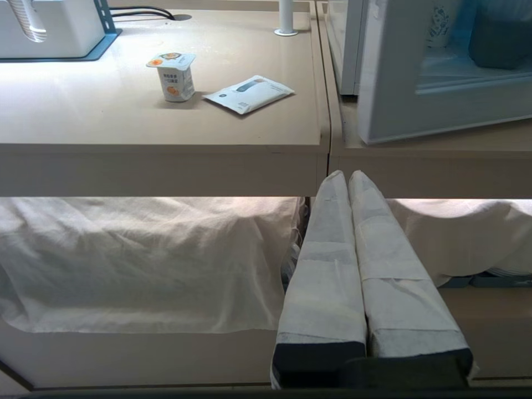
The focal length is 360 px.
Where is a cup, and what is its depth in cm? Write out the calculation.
Position in the image: (172, 76)
Opposite edges: (170, 102), (171, 52)
Apparent size = √((171 - 170)² + (102 - 52)²) = 50 px
Real size ≈ 7.6 cm
Distance from the camera = focal length · real size / apparent size = 360 · 7.6 / 50 = 54.7 cm
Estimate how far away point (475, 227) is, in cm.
79.5
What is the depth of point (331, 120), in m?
0.507
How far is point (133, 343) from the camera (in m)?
0.867
